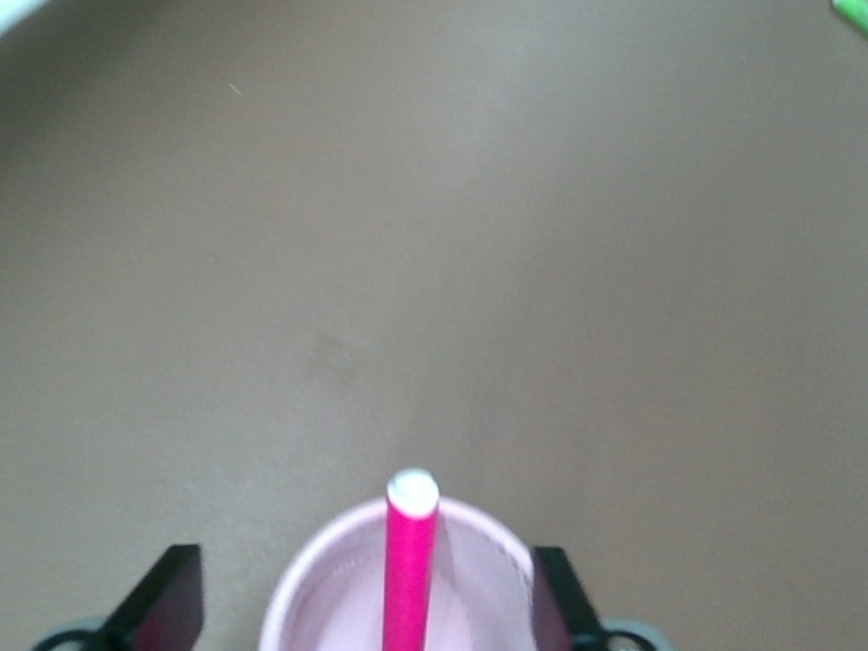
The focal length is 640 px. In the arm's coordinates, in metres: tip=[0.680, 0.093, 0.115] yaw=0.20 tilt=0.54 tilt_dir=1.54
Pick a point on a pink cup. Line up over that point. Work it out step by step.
Pink cup: at (281, 632)
Going straight down, the gripper lands at: (355, 582)
Error right in the image ≈ -0.024 m
Error up in the image ≈ -0.016 m
Image right, in the arm's axes = (cos(yaw), sin(yaw)) = (cos(0.20), sin(0.20)) = (0.980, 0.199)
Image up, in the arm's axes = (-sin(yaw), cos(yaw)) = (-0.199, 0.980)
Move = error right × image right + error up × image up = -0.024 × (0.980, 0.199) + (-0.016) × (-0.199, 0.980) = (-0.020, -0.020) m
Target = tip + move = (0.680, 0.093) + (-0.020, -0.020) = (0.660, 0.073) m
Length of the move = √((-0.020)² + (-0.020)²) = 0.028 m
Lined up to begin with (within 0.02 m)? 0.028 ≥ 0.02, so no
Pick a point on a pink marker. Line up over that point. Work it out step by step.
Pink marker: at (407, 589)
Going straight down, the gripper lands at: (355, 582)
Error right in the image ≈ 0.012 m
Error up in the image ≈ -0.005 m
Image right, in the arm's axes = (cos(yaw), sin(yaw)) = (cos(0.20), sin(0.20)) = (0.980, 0.199)
Image up, in the arm's axes = (-sin(yaw), cos(yaw)) = (-0.199, 0.980)
Move = error right × image right + error up × image up = 0.012 × (0.980, 0.199) + (-0.005) × (-0.199, 0.980) = (0.013, -0.003) m
Target = tip + move = (0.680, 0.093) + (0.013, -0.003) = (0.693, 0.090) m
Length of the move = √(0.013² + (-0.003)²) = 0.013 m
Lined up to begin with (within 0.02 m)? 0.013 < 0.02, so yes
